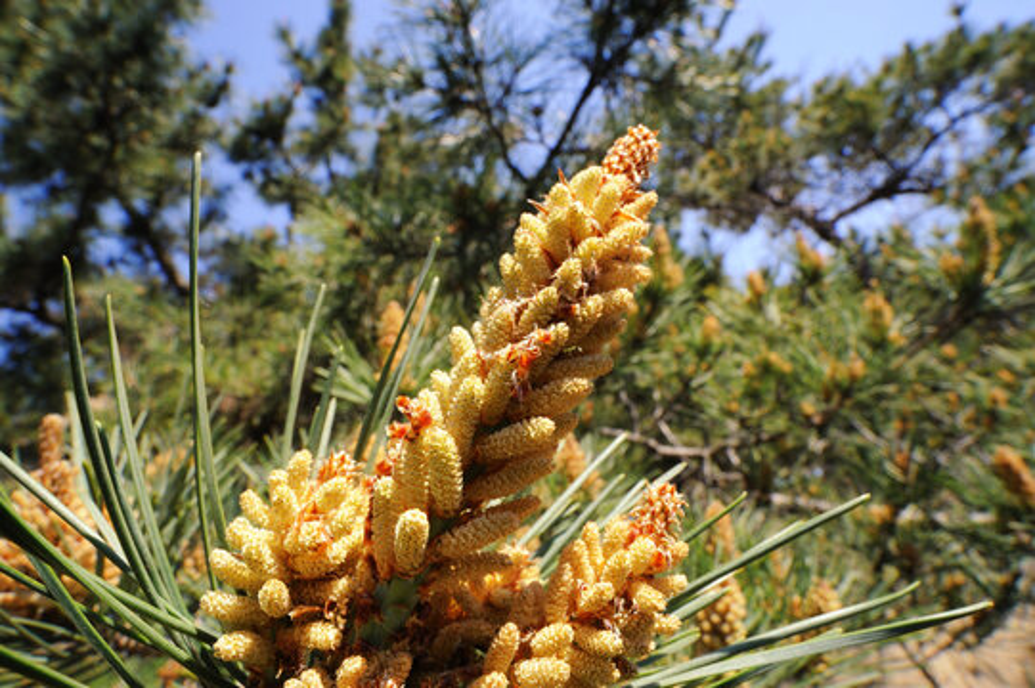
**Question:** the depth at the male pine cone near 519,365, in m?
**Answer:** 0.10 m

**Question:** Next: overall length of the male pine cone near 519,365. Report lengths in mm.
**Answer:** 78 mm

